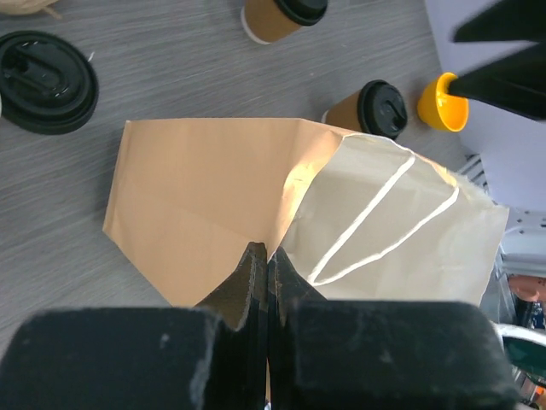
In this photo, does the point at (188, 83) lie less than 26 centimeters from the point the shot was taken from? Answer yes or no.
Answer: No
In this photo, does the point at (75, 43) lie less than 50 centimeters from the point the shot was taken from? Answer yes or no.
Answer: Yes
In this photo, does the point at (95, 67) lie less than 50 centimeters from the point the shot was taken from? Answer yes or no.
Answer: Yes
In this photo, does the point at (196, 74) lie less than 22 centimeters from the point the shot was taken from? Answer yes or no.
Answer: No
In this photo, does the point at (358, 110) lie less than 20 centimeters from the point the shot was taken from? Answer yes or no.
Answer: No
